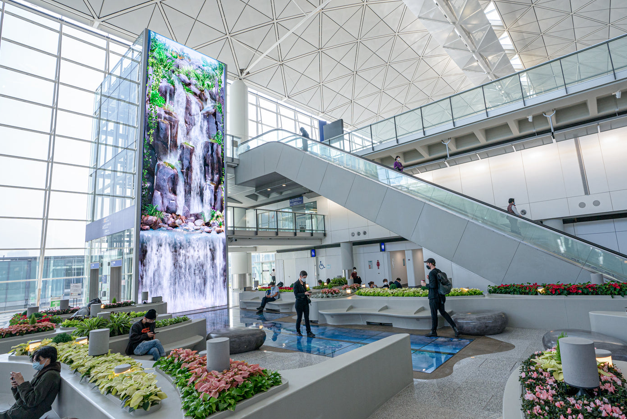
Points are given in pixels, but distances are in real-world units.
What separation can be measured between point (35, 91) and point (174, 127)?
960cm

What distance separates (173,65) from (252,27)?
776 cm

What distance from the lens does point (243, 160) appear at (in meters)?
20.8

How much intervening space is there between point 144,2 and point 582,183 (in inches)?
979

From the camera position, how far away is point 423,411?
164 inches

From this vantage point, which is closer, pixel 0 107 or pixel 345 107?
pixel 0 107

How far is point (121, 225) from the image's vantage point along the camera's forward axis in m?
15.2

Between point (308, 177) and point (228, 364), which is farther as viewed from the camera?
point (308, 177)

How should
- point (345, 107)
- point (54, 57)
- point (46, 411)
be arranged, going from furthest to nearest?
point (345, 107) > point (54, 57) > point (46, 411)

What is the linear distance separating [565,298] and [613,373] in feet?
18.6

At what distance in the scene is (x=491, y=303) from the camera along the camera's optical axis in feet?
29.0

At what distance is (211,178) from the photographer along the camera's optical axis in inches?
708

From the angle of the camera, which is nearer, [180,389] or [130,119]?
[180,389]

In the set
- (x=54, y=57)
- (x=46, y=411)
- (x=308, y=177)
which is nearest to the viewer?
(x=46, y=411)

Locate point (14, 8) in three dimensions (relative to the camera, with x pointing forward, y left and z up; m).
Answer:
(18.78, 17.11, 11.47)

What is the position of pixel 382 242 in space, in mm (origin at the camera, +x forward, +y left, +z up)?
(22332, -4751, -2293)

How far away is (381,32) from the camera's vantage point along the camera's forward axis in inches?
960

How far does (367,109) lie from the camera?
111 feet

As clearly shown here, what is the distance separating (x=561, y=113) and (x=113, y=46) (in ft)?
88.3

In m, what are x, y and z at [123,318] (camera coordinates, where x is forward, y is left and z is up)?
(7.13, 4.17, -2.39)

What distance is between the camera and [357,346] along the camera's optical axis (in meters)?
7.62

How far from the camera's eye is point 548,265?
29.2 feet

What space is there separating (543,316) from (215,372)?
832cm
